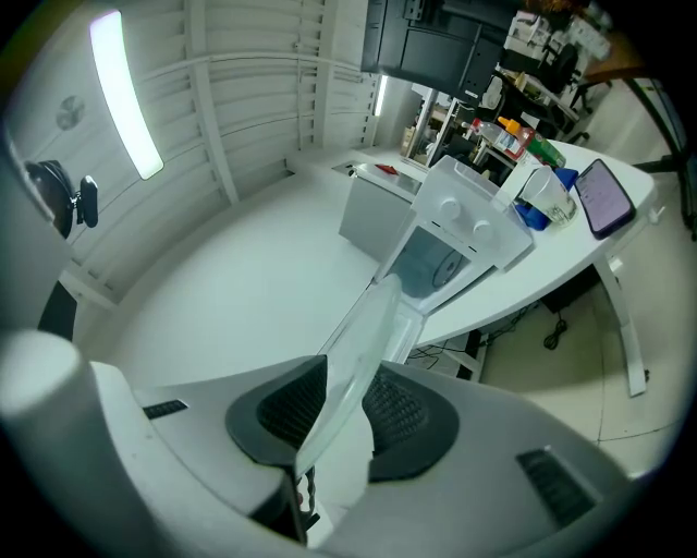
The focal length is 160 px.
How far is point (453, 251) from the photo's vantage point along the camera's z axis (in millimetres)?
548

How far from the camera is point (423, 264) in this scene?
692 millimetres

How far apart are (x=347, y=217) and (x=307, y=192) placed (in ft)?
2.866

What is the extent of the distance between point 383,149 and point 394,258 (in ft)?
11.675

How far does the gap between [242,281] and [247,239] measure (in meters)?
0.427

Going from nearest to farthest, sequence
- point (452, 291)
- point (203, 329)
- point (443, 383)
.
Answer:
point (443, 383) < point (452, 291) < point (203, 329)

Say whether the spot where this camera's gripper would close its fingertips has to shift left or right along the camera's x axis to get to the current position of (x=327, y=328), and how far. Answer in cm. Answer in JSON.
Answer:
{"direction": "left", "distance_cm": 11.1}

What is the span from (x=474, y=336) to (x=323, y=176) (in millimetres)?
2187

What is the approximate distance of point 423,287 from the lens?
0.625 meters

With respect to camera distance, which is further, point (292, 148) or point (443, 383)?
point (292, 148)

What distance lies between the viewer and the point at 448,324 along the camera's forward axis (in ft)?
1.333

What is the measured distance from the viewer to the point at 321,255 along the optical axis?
126.8cm

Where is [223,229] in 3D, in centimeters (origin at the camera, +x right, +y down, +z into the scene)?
(-115.9, -44.2, 132.4)

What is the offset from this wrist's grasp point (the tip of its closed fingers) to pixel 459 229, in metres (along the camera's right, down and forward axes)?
(0.235, -0.147, 0.182)

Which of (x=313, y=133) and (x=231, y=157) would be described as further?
(x=313, y=133)

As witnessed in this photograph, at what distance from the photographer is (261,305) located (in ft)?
3.326

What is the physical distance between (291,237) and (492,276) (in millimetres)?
1347

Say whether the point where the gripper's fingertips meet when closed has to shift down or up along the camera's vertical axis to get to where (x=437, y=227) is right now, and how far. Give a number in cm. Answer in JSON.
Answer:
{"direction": "up", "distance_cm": 16.4}

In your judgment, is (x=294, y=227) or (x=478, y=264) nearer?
(x=478, y=264)

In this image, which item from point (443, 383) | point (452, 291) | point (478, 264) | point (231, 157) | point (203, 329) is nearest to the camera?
point (443, 383)

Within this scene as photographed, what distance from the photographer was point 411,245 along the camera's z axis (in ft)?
2.219

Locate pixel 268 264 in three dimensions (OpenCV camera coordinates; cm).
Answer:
(-58.8, -8.9, 117.9)

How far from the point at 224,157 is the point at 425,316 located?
1.973 m

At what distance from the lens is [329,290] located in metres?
1.126

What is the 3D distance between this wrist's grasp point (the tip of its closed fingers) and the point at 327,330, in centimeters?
93.2

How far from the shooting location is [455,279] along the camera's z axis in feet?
1.378

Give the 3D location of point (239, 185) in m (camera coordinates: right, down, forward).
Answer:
(-1.216, -1.024, 1.543)
